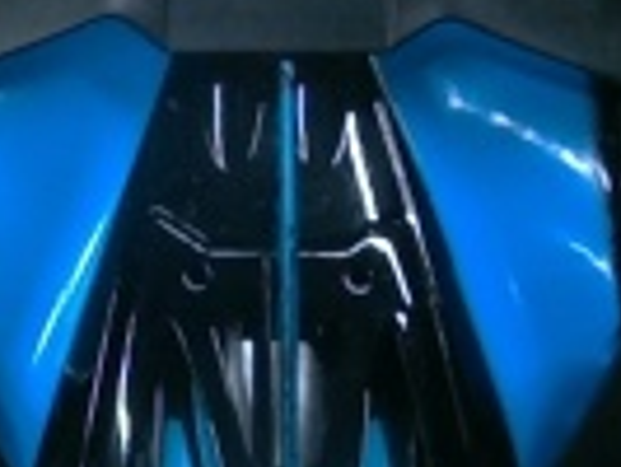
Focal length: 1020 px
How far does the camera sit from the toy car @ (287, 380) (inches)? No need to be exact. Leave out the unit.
3
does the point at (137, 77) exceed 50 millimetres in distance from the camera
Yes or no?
yes
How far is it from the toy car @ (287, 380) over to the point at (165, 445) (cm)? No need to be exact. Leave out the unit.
1
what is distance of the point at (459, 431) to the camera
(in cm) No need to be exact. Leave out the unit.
7
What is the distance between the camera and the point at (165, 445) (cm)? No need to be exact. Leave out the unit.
7
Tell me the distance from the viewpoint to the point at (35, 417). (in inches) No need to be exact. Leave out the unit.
3
